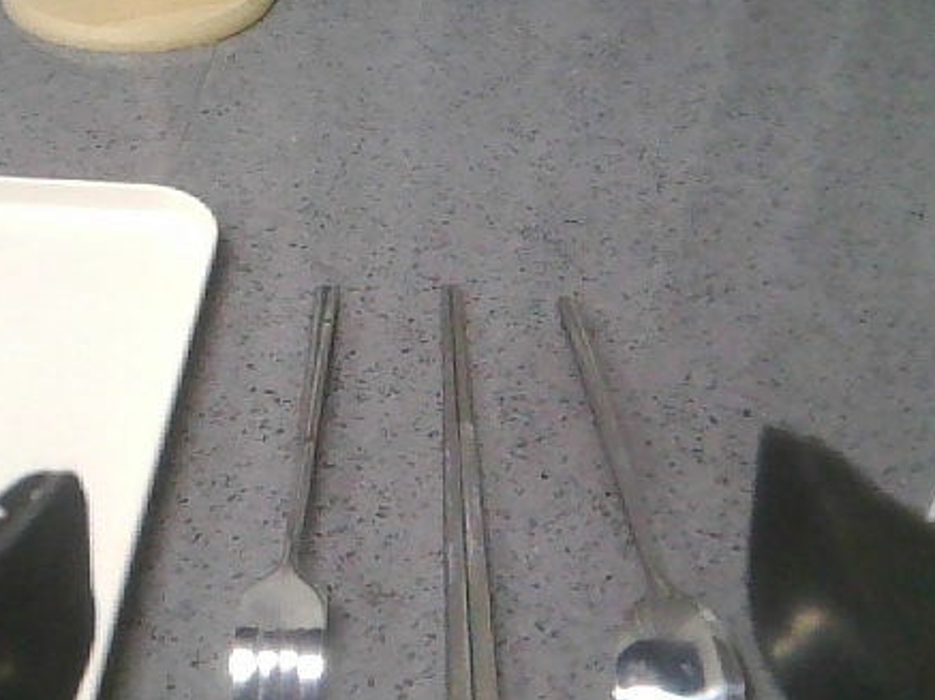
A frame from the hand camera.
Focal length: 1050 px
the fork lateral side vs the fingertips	left
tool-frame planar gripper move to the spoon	7.0 cm right; 13.9 cm down
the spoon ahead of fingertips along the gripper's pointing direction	13.5 cm
